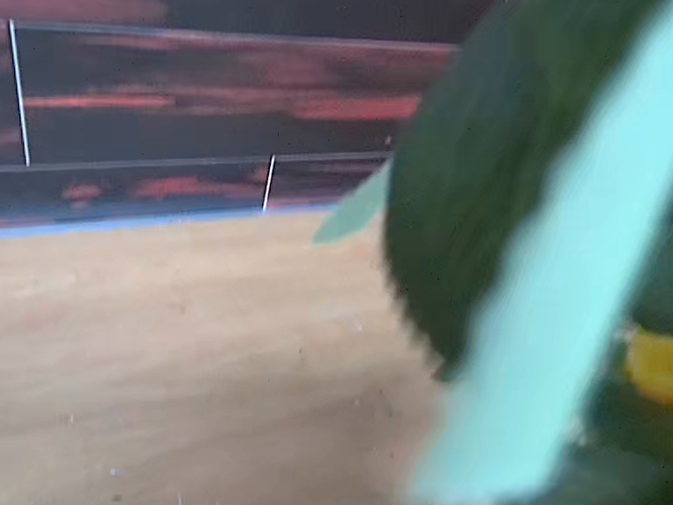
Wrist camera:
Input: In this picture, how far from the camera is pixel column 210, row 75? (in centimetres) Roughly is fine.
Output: 52 centimetres.
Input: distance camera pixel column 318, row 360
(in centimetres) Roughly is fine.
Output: 45 centimetres.
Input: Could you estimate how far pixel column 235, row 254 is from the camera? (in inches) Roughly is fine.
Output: 21 inches.
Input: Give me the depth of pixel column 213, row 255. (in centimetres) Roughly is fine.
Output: 52 centimetres.
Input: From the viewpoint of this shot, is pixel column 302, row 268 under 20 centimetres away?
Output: No.
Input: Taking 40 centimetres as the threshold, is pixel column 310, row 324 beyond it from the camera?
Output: Yes.
